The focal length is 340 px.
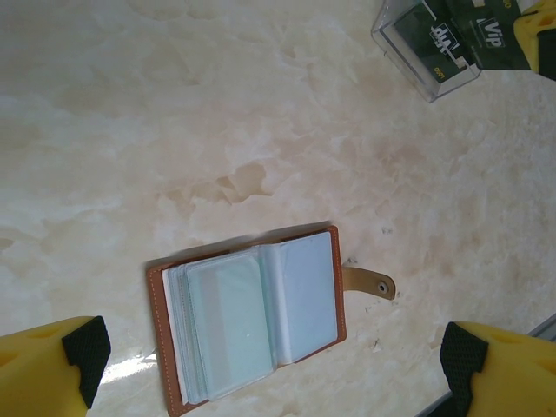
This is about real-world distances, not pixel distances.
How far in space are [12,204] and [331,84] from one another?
9.51 inches

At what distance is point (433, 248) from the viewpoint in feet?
1.236

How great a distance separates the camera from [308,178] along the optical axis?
11.09 inches

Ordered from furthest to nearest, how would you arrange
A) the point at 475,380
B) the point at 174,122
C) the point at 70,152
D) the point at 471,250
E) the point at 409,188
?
1. the point at 471,250
2. the point at 409,188
3. the point at 174,122
4. the point at 70,152
5. the point at 475,380

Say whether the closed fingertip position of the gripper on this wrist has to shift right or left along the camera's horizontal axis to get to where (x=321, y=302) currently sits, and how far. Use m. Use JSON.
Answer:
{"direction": "right", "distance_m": 0.040}

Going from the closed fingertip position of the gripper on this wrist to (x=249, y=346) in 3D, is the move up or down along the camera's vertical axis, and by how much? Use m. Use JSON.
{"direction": "down", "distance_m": 0.062}

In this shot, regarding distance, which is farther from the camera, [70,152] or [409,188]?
[409,188]

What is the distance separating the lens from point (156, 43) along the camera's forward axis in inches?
8.41

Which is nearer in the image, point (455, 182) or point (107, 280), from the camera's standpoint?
point (107, 280)

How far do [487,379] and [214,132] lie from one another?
20.6cm

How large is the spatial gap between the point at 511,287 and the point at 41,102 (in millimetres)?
577

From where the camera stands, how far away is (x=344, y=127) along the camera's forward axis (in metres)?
0.300

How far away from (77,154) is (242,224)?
11.5 cm

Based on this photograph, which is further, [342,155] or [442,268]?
[442,268]

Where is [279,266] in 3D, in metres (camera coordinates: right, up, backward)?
(0.005, -0.041, -0.256)

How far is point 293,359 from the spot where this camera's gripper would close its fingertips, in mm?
190

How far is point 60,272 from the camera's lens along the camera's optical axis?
0.192 m

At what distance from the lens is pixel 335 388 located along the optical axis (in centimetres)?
30.8

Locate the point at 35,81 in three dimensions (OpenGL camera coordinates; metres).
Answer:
(-0.127, 0.070, -0.181)

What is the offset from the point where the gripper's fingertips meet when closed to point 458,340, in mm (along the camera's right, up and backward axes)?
(47, 1, 7)

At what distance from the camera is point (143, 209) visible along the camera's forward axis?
21.4cm

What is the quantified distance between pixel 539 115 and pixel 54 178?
0.620 meters

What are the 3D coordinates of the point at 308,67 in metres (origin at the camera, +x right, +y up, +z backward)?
(0.030, 0.117, -0.276)

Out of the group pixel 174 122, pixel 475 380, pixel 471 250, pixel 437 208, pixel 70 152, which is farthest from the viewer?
pixel 471 250

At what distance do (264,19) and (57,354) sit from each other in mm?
253

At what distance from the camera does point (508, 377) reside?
69mm

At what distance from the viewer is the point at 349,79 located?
0.986ft
